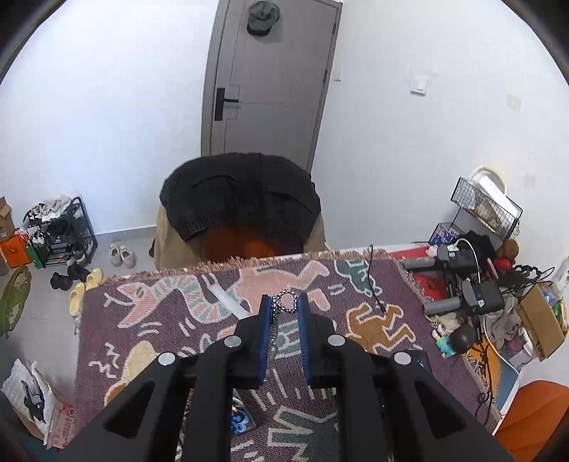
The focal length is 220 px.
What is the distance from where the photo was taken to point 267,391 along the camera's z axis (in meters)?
0.28

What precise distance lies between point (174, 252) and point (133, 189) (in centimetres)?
124.4

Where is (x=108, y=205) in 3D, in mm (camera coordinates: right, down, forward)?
(-1389, -301, 1285)

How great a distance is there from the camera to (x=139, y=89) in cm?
90.1

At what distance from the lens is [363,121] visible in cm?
111.0

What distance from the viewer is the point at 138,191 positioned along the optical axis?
135.1 cm

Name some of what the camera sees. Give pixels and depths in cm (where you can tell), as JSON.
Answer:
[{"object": "black garment", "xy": [242, 202], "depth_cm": 60.1}, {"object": "silver chain necklace", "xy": [286, 301]}, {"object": "patterned rug", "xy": [160, 320], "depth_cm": 34.5}]

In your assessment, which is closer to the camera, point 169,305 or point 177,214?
point 169,305

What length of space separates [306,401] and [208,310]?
0.24 m

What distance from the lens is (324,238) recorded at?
727mm

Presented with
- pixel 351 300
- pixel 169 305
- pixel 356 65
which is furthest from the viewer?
pixel 356 65

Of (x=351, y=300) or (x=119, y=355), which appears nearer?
(x=119, y=355)

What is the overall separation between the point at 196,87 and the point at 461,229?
1.66 m

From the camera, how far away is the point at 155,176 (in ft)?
4.42

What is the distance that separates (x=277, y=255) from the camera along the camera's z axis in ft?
2.19

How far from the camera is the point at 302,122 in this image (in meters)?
1.50

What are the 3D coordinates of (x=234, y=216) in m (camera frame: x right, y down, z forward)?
(-0.139, -0.075, 0.590)

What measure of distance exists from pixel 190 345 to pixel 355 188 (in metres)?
1.27
